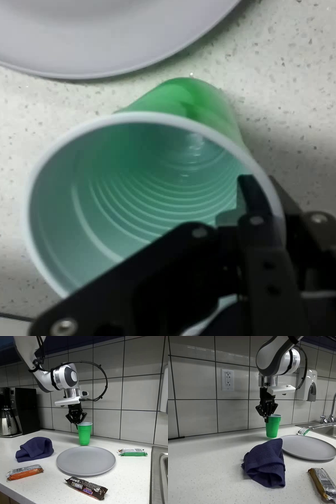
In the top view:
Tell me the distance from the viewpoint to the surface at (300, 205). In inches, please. 11.2 in
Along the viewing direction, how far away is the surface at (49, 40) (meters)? 0.250 m
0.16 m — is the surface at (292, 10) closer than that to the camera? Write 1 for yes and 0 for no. 0
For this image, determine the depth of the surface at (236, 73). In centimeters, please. 25.1 cm
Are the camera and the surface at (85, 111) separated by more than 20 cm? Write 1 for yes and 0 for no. 1
